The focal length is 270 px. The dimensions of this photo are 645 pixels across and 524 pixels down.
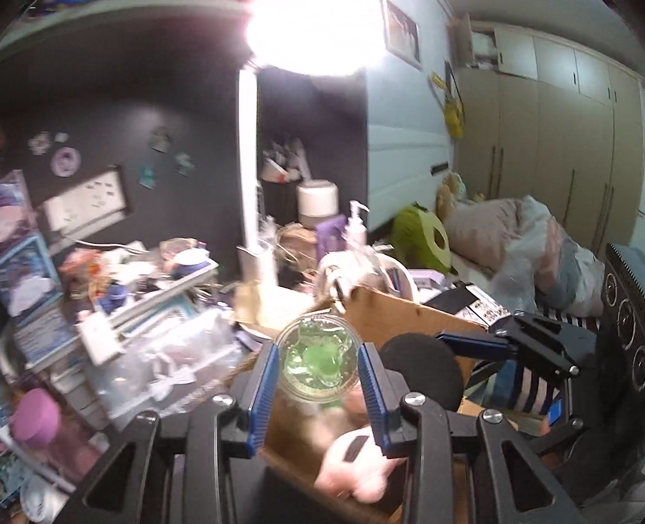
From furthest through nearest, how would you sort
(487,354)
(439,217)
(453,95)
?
(453,95)
(439,217)
(487,354)

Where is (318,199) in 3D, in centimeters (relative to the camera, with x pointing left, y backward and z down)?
(0.9, -56.2, -13.5)

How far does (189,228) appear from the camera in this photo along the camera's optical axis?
0.501m

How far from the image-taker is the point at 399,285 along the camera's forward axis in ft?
1.075

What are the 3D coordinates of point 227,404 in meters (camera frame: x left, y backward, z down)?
(0.031, -0.073, 0.045)

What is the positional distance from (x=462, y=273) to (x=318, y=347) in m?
1.006

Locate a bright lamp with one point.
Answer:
(311,26)

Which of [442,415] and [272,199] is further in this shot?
[272,199]

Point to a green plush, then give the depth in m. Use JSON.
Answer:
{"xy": [424, 241], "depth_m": 0.837}

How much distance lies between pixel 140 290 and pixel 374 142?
773mm

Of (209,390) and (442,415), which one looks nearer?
(442,415)

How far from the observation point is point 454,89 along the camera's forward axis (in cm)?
177.9

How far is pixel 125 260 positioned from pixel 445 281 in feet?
1.980

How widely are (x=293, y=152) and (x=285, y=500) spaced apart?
66.7 cm

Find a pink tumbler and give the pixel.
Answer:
(37, 425)

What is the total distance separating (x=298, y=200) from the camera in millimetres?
584

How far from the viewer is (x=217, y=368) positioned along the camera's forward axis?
13.12 inches

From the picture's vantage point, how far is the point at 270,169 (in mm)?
584

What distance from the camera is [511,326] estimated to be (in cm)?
15.0

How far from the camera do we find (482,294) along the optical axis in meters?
0.398

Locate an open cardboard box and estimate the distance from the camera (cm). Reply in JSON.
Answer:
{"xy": [410, 310], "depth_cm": 24.2}
